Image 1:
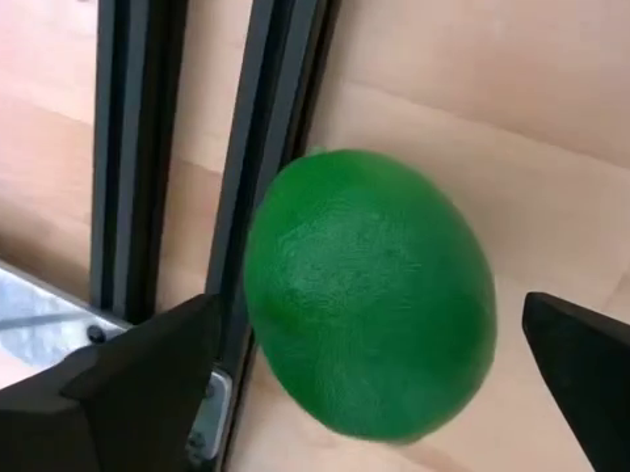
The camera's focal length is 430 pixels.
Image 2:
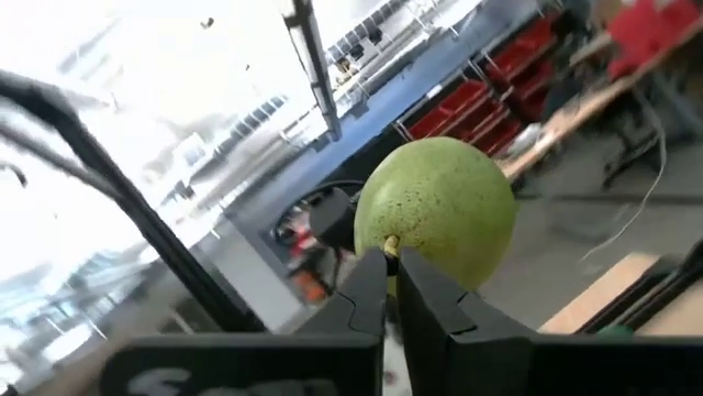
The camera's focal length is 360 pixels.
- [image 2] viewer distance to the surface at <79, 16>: 202.5 cm
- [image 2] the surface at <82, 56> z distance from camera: 225.7 cm
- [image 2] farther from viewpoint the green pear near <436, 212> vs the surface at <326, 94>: the surface at <326, 94>
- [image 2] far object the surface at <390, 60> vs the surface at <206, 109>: the surface at <390, 60>
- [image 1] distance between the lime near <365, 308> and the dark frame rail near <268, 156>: 6.6 cm
